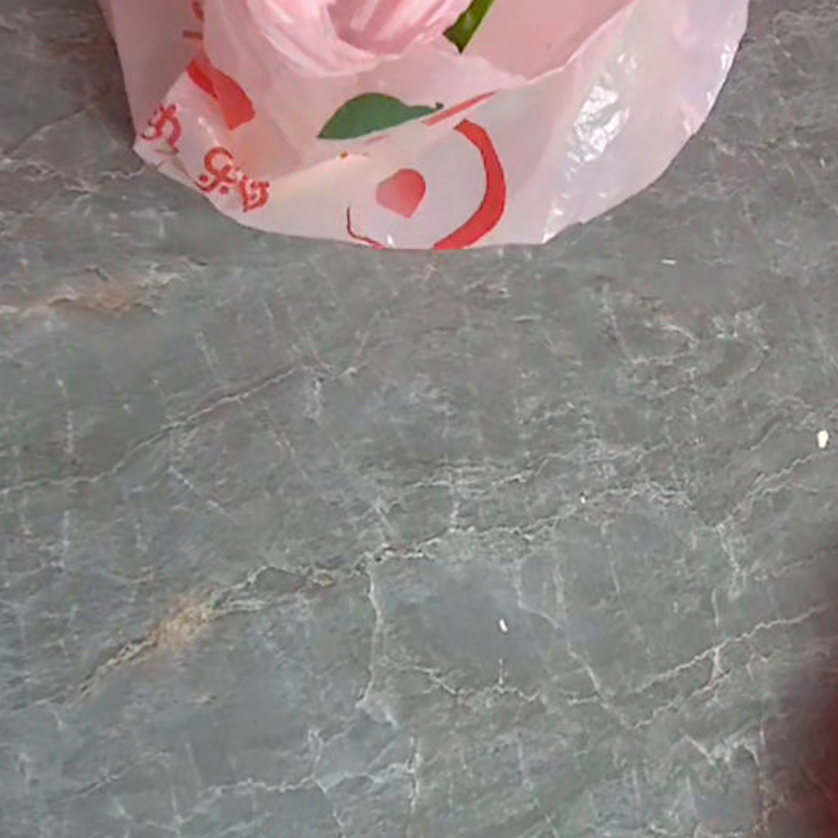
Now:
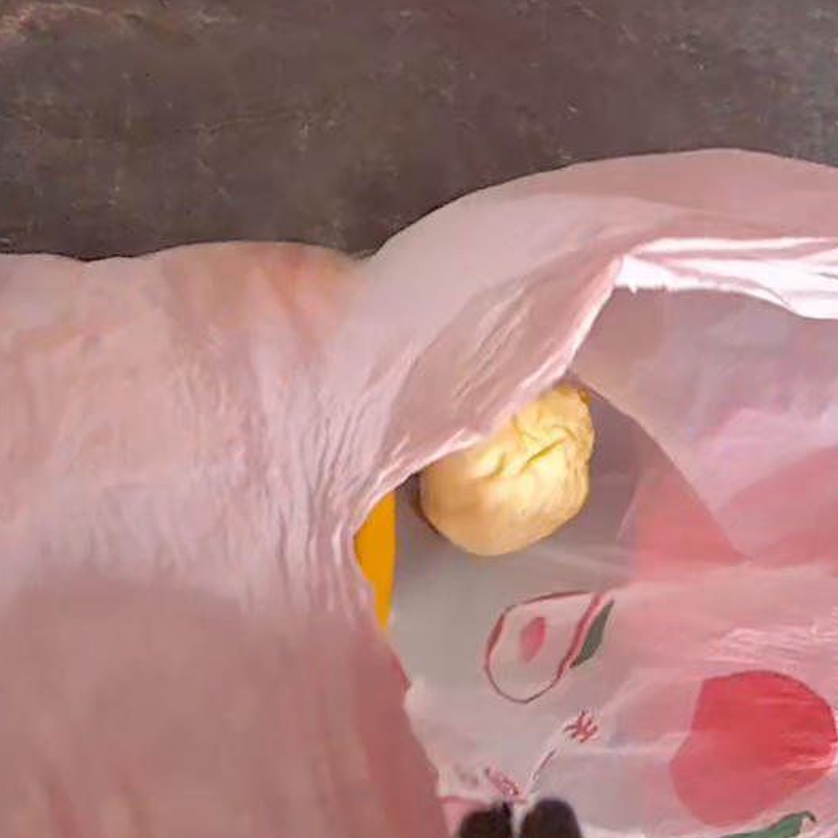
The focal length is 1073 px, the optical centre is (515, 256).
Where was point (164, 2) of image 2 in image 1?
[101, 272]
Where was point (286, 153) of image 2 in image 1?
[295, 428]
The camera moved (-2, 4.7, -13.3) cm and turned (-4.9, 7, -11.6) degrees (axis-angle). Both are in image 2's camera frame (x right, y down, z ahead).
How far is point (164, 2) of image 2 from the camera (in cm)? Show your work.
Same point in image 1: (101, 272)
Lens distortion: small, but non-square pixels can throw off triangulation
Depth by eye ~ 46.0 cm
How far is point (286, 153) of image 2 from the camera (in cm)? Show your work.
Same point in image 1: (295, 428)
Lens distortion: small, but non-square pixels can throw off triangulation
Depth by eye ~ 48.3 cm
